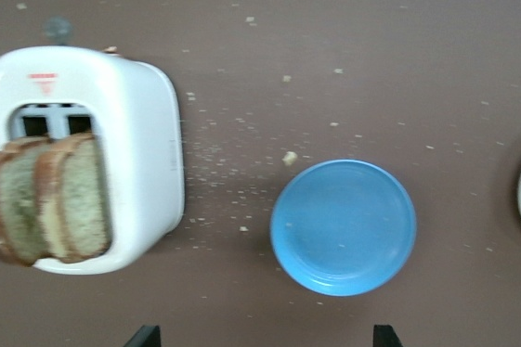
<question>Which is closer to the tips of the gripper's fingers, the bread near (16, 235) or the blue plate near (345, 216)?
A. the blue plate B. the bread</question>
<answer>B.</answer>
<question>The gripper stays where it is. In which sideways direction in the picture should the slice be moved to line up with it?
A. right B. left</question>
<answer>A.</answer>
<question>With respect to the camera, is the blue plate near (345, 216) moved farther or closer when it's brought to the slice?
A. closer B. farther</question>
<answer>A.</answer>
